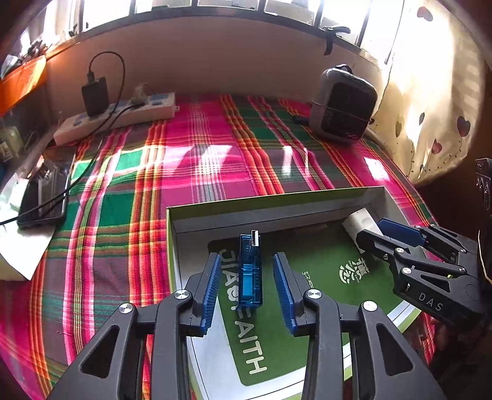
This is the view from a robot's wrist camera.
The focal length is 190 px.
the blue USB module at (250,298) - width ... 15 millimeters
